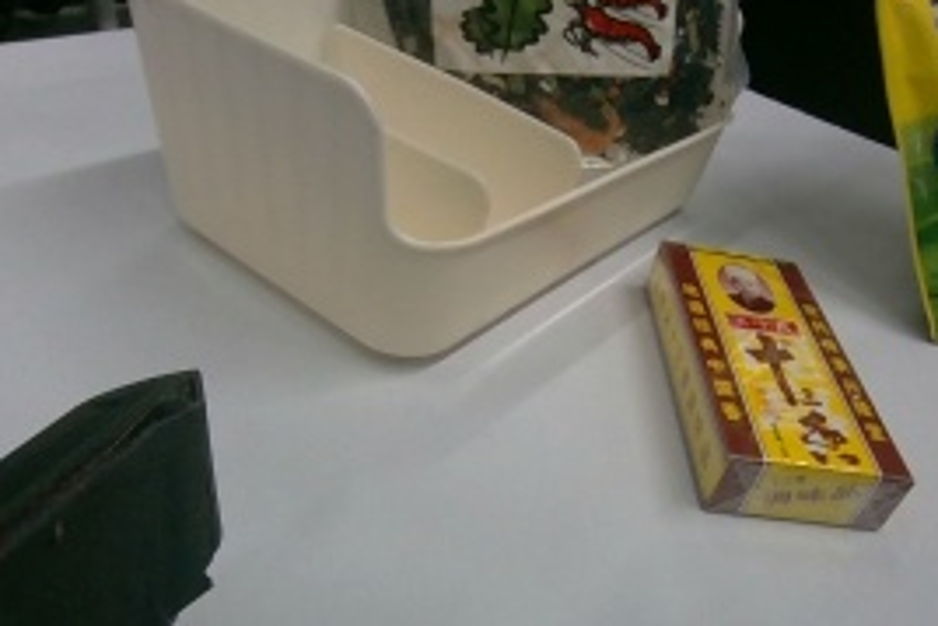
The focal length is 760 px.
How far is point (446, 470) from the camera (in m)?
0.219
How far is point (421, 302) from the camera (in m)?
0.228
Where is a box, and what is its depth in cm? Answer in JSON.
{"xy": [796, 456], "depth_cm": 21.7}
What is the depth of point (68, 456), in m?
0.069
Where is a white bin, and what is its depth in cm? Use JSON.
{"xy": [456, 229], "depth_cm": 23.6}
